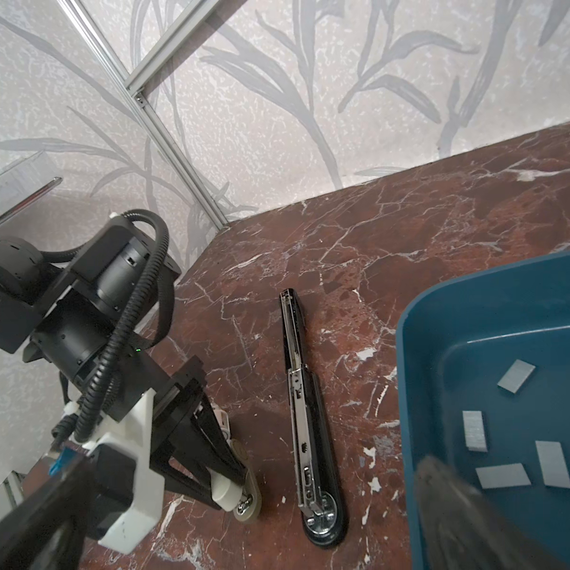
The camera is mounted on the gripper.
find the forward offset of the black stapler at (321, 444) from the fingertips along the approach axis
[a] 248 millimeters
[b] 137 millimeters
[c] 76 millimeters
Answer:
b
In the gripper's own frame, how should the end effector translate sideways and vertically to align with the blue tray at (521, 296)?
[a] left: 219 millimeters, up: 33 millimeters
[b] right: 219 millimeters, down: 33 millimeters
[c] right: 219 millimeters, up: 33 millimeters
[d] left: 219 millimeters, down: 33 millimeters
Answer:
b
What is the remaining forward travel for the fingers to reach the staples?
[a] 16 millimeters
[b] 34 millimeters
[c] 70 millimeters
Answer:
c
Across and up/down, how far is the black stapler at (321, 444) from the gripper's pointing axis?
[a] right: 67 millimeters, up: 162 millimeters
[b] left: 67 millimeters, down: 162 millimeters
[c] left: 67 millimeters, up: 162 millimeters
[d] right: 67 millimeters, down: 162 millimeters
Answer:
d
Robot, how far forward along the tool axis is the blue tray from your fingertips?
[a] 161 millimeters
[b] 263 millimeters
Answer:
a
